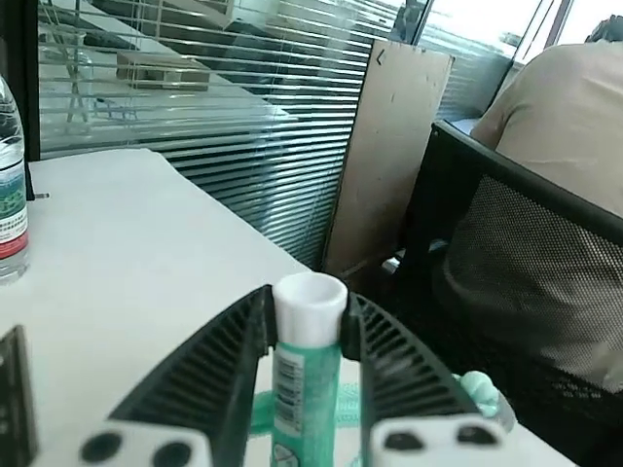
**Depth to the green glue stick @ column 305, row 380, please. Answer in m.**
Somewhere near 0.129 m.

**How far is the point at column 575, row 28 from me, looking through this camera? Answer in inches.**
The point at column 575, row 28 sits about 80.0 in away.

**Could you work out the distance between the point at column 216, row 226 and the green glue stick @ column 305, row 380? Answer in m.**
Roughly 0.440 m in a straight line.

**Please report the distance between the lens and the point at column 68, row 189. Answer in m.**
I'd estimate 0.517 m.

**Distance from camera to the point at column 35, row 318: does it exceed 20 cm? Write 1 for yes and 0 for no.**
1

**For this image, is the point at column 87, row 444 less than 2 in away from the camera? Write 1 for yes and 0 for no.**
0

